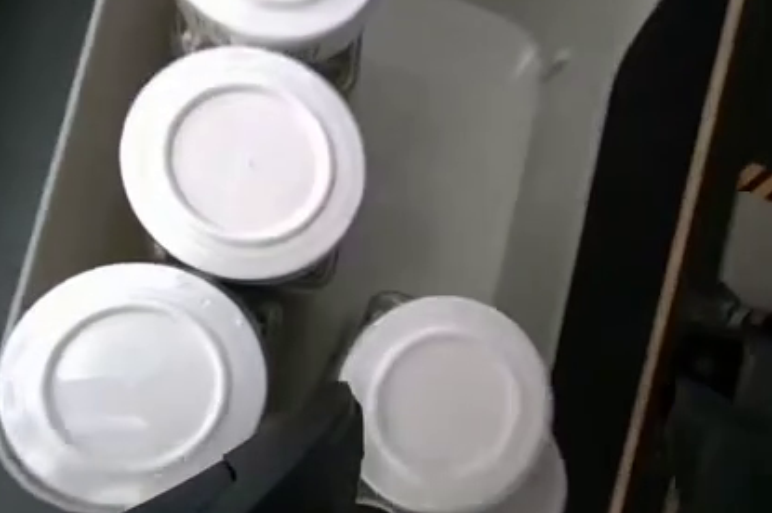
- Moving the white cap at (242, 151) horizontally to reach the white-capped spice jar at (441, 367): right or left?
A. right
B. left
- A
- To be placed on the white-capped spice jar, does the white cap at (242, 151) have to go down or up in the frame?
A. up
B. down
- B
